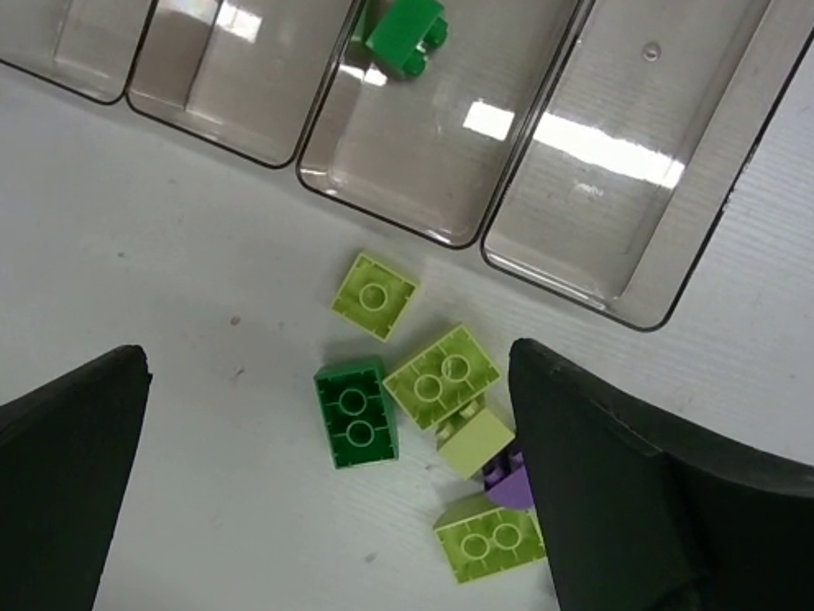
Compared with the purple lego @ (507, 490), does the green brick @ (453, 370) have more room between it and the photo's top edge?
No.
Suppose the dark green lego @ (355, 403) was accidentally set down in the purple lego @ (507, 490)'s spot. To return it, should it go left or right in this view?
Left.
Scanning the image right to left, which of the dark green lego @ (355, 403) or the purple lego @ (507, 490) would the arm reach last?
The dark green lego.
